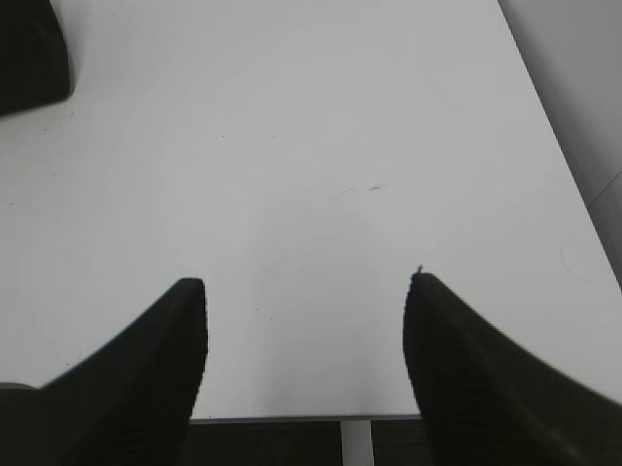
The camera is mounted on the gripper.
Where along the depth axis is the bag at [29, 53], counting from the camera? About 40.2 cm.
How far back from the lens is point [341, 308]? Roughly 33.4 cm from the viewpoint.
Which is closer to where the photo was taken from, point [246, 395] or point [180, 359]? Going with point [180, 359].
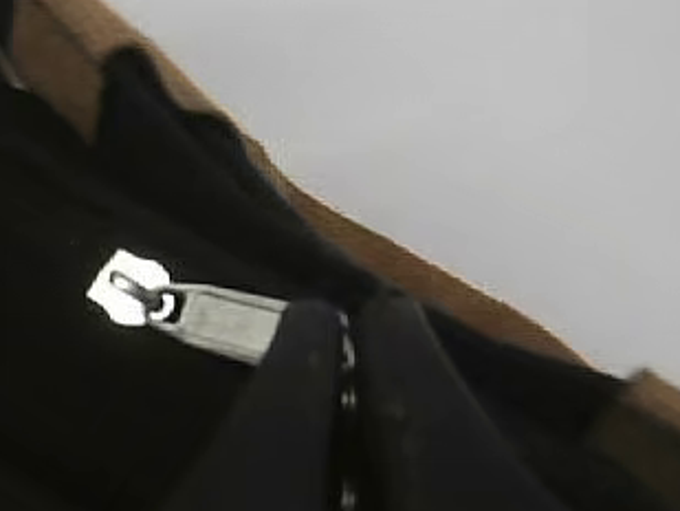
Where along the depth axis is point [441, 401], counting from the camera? About 9.6 cm.
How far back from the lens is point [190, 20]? Roughly 39.6 cm from the viewpoint.
